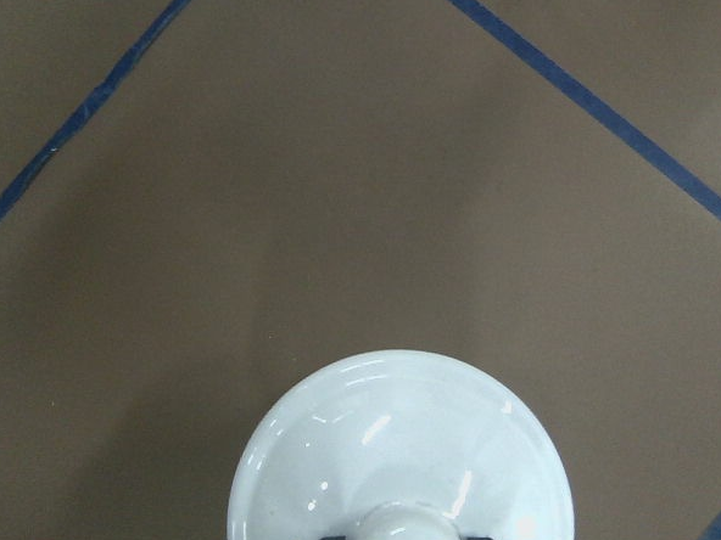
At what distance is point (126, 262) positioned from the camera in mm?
303

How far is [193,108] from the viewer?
30.7cm

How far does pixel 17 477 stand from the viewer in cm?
30.0

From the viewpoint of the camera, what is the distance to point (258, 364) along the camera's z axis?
0.30m

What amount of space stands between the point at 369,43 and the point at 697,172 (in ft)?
0.61

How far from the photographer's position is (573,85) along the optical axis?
0.30 m

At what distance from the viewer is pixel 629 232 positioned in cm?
29.1

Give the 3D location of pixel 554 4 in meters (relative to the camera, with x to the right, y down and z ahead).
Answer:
(0.104, -0.143, 0.302)

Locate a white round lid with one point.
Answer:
(403, 459)

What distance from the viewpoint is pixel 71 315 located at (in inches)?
11.93

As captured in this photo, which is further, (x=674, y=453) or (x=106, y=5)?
(x=106, y=5)

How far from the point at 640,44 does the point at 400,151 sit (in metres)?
0.14

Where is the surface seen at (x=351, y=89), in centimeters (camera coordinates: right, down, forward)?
(-0.5, -9.7, 30.4)

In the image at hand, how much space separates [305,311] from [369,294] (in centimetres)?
3.5

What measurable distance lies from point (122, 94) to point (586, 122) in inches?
9.83

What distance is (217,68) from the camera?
0.31 m
